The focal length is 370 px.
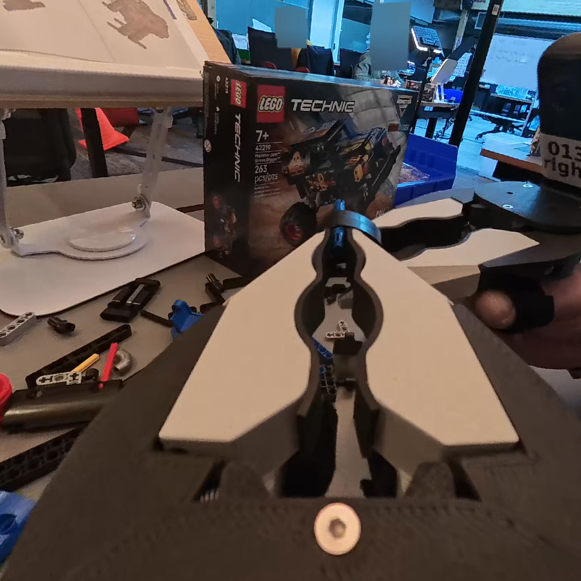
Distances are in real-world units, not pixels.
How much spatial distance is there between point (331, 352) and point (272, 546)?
0.27 m

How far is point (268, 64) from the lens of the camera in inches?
120.71

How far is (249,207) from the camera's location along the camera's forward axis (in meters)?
0.35

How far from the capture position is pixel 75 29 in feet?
1.02

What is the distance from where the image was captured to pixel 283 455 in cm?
7.4

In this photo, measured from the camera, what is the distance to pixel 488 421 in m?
0.06

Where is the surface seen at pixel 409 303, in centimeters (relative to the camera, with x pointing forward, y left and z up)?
(9.2, -3.2, -0.3)

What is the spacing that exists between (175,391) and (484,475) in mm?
58

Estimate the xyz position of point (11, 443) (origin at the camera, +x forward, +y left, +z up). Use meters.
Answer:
(0.236, 0.153, -0.084)

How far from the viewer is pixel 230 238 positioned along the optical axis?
15.30 inches

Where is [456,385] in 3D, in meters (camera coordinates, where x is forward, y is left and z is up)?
(0.071, -0.034, -0.019)

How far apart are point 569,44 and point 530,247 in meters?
0.10

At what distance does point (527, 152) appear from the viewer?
1592 mm

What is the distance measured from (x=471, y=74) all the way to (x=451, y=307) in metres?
1.68

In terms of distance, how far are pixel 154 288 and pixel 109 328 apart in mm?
55

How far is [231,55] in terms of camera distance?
3.54m

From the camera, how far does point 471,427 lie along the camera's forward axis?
0.207 feet

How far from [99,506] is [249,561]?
0.03m
